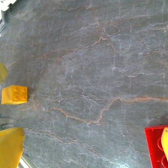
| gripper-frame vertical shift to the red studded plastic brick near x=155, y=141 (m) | 0.037 down |
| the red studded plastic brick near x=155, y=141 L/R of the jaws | right |
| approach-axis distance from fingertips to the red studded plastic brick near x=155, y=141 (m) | 0.025 |
